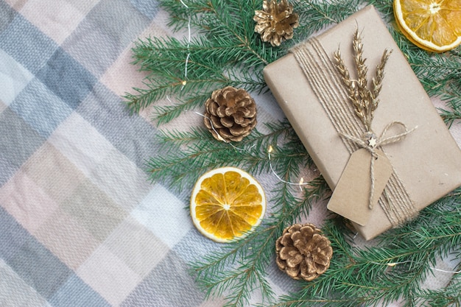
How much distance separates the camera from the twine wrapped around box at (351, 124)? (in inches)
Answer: around 23.7 in
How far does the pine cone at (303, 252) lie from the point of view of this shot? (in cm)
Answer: around 60.9 cm
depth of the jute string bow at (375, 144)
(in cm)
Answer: around 59.6 cm
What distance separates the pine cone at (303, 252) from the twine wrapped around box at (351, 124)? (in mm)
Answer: around 124 mm
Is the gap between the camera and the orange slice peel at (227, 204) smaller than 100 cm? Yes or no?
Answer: yes
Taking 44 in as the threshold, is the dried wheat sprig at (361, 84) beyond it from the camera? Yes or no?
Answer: no
